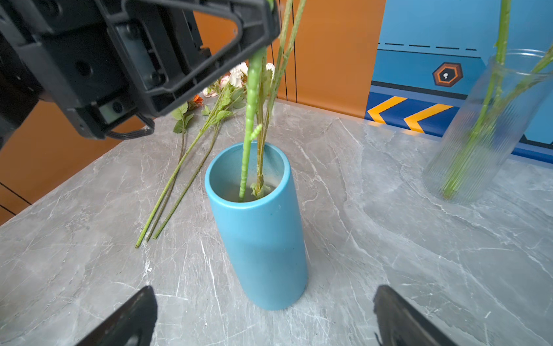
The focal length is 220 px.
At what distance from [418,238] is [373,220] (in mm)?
65

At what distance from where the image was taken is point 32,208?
19.27 inches

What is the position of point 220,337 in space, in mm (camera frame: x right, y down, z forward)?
(-75, 205, 292)

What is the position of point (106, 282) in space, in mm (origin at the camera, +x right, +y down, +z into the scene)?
(-285, 171, 356)

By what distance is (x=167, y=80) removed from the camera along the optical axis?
0.116 metres

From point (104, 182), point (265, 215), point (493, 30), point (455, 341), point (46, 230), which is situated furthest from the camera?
point (104, 182)

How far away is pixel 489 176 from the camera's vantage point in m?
0.344

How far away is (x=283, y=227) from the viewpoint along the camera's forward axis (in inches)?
7.44

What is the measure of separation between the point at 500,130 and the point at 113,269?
618 mm

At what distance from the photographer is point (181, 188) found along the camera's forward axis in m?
0.478

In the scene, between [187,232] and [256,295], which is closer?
[256,295]

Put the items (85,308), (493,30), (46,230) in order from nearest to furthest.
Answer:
(85,308), (493,30), (46,230)

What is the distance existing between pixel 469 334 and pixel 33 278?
0.668m

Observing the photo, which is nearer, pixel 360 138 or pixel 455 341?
pixel 455 341

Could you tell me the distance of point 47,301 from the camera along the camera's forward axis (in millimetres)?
346

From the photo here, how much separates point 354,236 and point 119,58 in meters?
0.360

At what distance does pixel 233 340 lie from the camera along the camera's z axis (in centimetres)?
28.9

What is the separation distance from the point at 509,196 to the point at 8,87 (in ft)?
2.039

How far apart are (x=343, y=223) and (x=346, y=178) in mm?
96

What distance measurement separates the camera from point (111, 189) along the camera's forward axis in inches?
19.71

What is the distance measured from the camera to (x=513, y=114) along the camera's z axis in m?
0.291

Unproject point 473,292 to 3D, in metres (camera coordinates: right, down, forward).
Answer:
(0.251, 0.144, 0.300)
